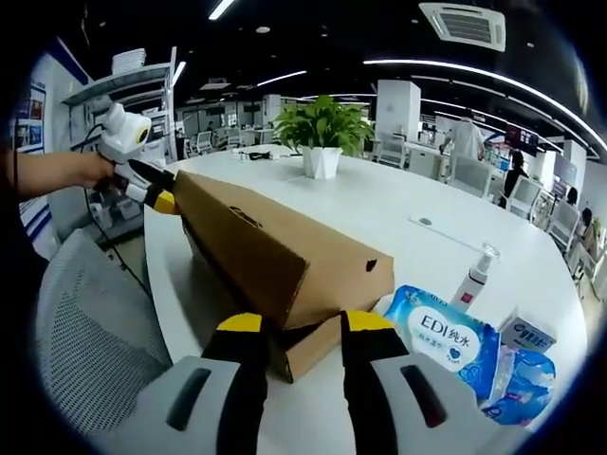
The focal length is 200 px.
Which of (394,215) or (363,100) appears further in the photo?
(363,100)

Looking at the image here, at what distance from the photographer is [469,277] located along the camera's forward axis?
180 mm

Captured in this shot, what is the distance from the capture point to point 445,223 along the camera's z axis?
0.469 m

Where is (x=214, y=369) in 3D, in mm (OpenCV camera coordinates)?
(-32, 51, 52)

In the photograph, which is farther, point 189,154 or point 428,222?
point 189,154

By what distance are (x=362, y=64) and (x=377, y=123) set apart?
193.4 cm

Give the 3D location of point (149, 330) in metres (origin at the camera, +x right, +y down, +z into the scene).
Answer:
(-0.258, 0.176, 0.222)

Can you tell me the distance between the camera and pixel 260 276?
0.328 feet

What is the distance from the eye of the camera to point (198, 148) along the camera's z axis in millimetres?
4707

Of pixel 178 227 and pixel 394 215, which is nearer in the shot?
pixel 178 227

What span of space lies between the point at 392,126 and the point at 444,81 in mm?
2204

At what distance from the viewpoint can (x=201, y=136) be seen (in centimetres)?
465.9

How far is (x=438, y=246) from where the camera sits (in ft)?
1.227

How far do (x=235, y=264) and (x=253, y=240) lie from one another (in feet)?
0.072

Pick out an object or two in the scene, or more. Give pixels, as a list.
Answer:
- shoe box [308,355]

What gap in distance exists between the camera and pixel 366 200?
592 millimetres

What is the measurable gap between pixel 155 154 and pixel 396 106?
5.869 metres

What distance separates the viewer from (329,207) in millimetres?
542
